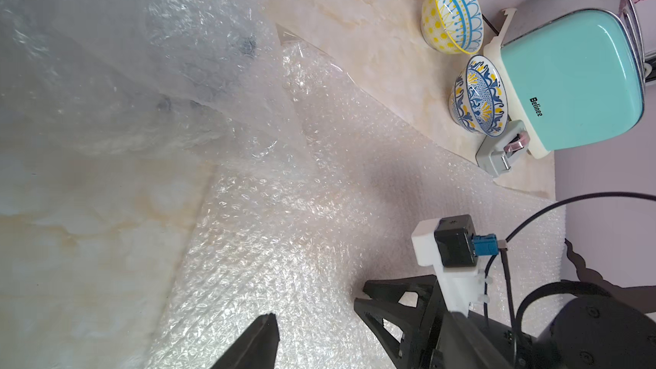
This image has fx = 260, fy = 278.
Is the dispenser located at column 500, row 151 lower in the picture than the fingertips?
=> no
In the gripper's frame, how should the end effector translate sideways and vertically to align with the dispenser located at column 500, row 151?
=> right by 9.6 in, down by 2.3 in
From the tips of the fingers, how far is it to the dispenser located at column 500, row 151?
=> 17.0 in
